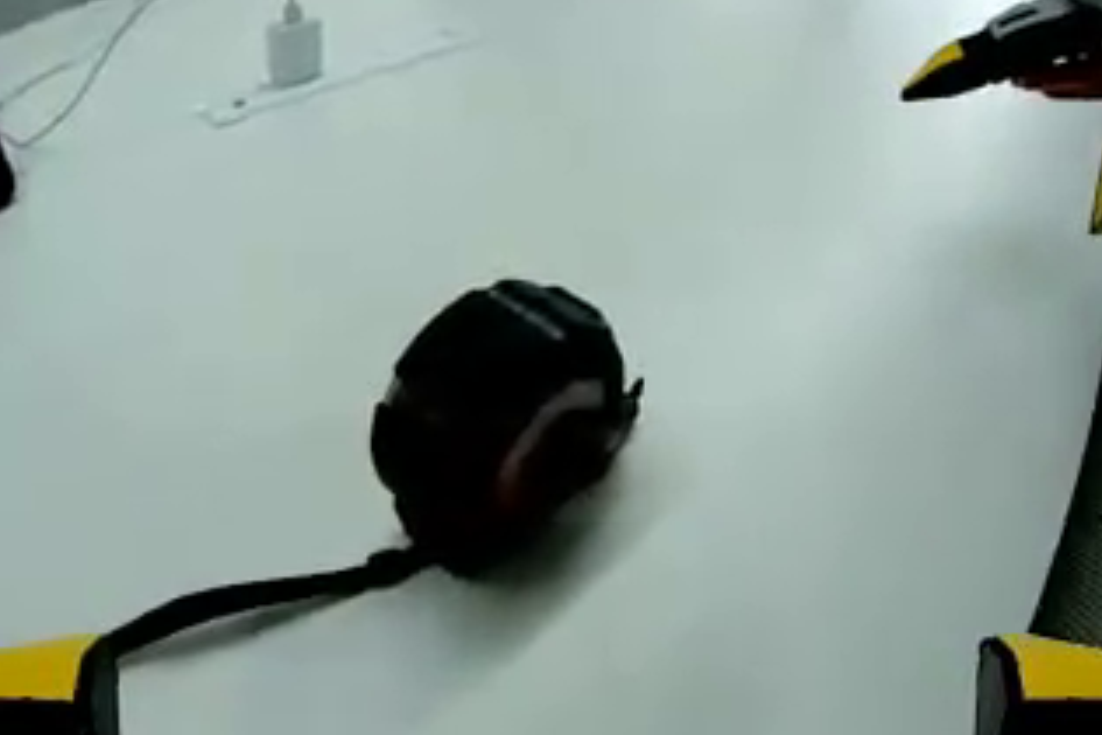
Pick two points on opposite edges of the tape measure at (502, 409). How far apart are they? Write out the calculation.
Physical size ≈ 8.8 cm
Opposite edges: (393, 504), (608, 319)
Size in pixels = √((608 - 393)² + (504 - 319)²) = 284 px
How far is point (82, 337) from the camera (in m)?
0.311
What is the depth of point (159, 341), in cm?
31.6
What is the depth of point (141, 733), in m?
0.174
